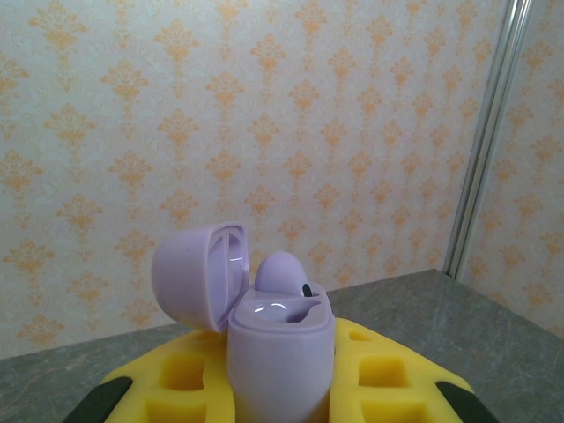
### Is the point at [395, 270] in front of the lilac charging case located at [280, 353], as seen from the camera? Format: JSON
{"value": false}

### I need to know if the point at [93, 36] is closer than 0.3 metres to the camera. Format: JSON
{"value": false}

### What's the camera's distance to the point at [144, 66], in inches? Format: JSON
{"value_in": 19.0}

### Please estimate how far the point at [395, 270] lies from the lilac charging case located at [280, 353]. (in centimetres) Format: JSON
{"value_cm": 85.4}

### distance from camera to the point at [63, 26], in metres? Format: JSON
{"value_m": 0.431}

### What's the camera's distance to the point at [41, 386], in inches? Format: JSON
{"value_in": 18.7}

